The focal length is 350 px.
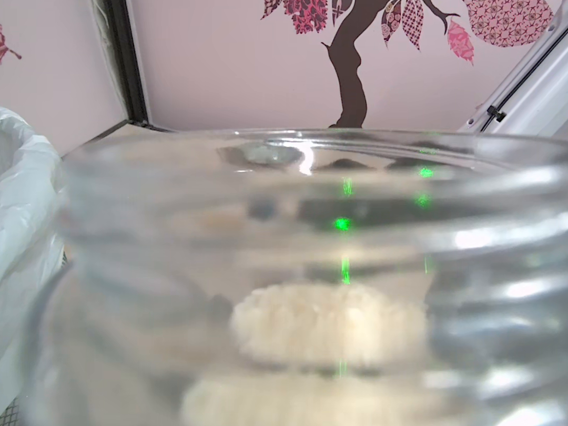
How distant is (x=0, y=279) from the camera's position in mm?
153

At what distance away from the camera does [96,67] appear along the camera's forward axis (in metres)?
0.821

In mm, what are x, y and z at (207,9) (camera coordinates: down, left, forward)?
(-385, 147, 725)

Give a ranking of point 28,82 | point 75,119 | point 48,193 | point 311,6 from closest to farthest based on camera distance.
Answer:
1. point 48,193
2. point 311,6
3. point 28,82
4. point 75,119

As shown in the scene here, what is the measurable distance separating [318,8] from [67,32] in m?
0.490

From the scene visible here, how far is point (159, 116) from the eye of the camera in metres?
0.922

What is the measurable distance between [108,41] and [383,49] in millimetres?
596

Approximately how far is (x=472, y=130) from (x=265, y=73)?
1.820 feet

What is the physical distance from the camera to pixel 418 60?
64.3 centimetres

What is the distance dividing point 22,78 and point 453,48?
782 mm

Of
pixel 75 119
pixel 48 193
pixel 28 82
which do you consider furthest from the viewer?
pixel 75 119

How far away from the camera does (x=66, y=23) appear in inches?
29.12

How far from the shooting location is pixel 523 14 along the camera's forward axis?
0.543 metres

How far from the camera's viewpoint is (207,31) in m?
0.750

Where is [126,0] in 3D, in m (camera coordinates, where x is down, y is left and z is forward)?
(-0.419, 0.320, 0.780)

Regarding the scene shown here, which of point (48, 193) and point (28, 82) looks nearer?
point (48, 193)

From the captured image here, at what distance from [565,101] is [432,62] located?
17.55 inches

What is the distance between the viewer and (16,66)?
68.3 centimetres

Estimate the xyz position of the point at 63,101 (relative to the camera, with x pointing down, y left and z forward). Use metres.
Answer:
(-0.211, 0.427, 0.774)

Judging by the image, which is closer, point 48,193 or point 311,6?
point 48,193

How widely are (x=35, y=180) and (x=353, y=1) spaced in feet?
2.021

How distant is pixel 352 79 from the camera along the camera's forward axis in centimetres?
70.4
